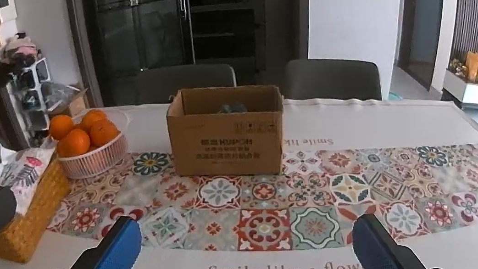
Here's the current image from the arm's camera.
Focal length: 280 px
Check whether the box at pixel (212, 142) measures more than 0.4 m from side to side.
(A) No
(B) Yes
A
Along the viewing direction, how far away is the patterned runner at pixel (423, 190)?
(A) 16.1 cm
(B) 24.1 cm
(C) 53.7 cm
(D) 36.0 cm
C
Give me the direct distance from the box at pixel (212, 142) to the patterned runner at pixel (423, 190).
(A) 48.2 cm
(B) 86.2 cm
A
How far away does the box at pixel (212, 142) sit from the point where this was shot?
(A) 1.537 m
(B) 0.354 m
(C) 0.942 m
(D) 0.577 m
D
